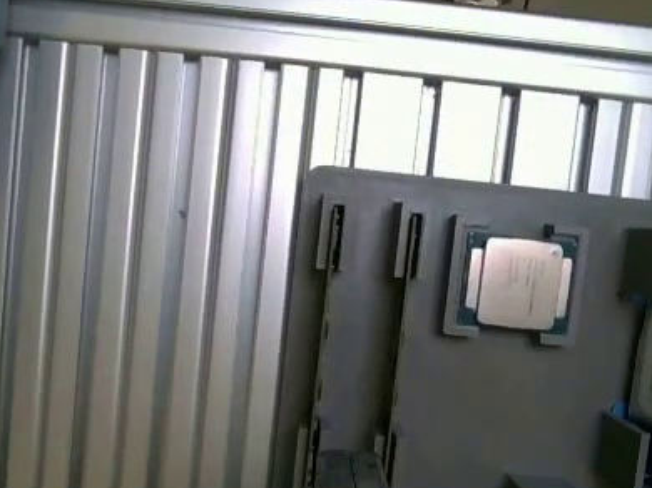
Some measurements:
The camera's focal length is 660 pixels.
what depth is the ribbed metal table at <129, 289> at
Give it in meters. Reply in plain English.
From the viewpoint of this photo, the ribbed metal table at <129, 289> is 0.327 m away.
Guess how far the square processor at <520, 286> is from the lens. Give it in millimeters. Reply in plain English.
The distance between the lens and the square processor at <520, 286> is 316 mm.
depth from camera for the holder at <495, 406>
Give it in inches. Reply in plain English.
The holder at <495, 406> sits 13.0 in from the camera.
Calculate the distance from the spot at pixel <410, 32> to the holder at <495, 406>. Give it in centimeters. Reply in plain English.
The vector from the spot at pixel <410, 32> to the holder at <495, 406> has a length of 19.2 cm.
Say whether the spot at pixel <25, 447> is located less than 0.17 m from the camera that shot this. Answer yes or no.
No
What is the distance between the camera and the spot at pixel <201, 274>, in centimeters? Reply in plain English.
The distance between the lens and the spot at pixel <201, 274> is 32.8 cm.
